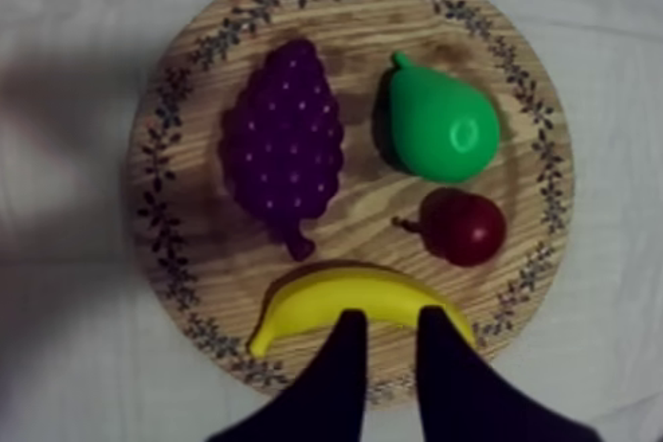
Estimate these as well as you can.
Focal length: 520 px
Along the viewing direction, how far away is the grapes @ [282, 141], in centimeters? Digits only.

30.8

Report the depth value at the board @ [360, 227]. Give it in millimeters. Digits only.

367

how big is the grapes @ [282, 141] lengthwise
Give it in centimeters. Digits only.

12.8

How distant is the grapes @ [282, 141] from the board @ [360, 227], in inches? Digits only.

3.6

